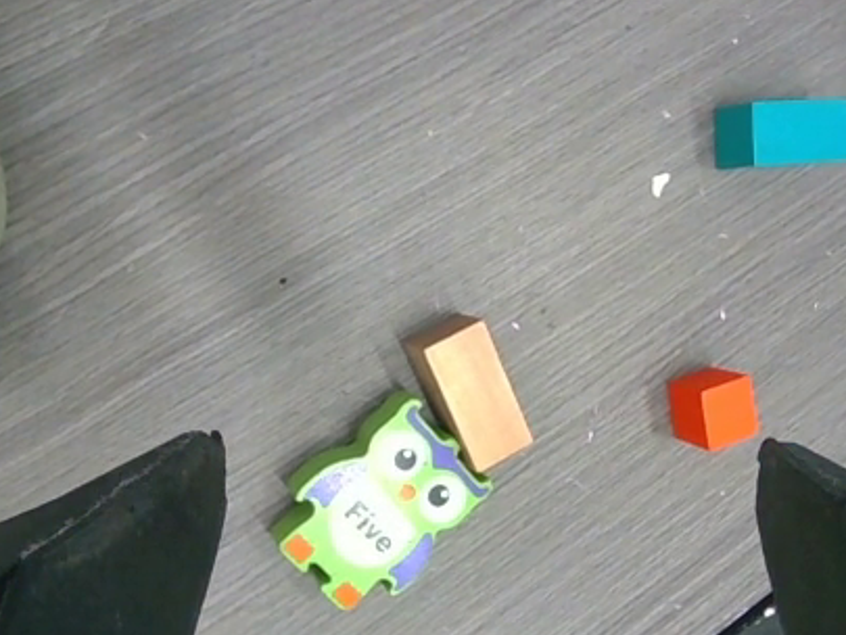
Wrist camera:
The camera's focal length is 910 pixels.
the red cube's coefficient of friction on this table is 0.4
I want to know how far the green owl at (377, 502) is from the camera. 31.5 cm.
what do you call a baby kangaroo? a joey
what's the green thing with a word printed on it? it's a toy owl.
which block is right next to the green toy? the tan block is right next to it.
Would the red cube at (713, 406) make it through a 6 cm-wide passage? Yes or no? Yes.
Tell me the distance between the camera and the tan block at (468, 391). 31.6 cm.
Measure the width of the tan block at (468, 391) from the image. 2.9 cm.
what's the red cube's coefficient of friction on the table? it's 0.4
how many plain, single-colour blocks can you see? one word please three
